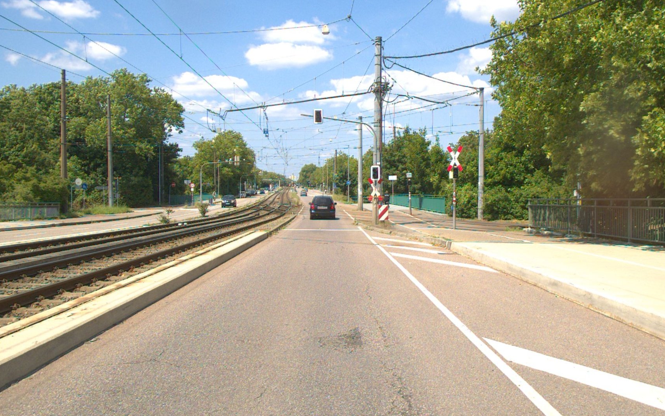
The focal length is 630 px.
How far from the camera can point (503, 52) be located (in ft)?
66.6

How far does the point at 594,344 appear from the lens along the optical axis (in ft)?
22.4

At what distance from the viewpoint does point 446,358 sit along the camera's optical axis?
20.5 feet

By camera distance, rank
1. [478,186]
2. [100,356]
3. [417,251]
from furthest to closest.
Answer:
[478,186] > [417,251] > [100,356]

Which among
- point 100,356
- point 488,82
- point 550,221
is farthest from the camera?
point 550,221

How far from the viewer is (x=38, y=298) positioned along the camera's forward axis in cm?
860

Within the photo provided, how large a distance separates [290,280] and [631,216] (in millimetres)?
10897

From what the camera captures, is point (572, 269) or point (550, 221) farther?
point (550, 221)

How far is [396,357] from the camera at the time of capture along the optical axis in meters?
6.25

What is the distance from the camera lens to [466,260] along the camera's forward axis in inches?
638

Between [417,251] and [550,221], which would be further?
[550,221]

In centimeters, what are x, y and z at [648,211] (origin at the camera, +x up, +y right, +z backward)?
(-8, 847, -1669)

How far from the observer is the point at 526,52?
1709 cm

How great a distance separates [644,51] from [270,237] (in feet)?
50.5

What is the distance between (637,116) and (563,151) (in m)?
2.20

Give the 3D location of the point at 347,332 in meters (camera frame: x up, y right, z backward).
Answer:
(-1.40, 0.17, -7.48)

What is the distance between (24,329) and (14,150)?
4855cm

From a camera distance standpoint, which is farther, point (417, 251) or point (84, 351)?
point (417, 251)

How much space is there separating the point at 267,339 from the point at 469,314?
9.85ft

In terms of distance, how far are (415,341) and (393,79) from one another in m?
32.5

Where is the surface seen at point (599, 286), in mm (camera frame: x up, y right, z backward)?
(-1145, 4088, -9573)

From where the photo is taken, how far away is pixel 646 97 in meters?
15.9

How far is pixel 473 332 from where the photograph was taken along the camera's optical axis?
738 cm
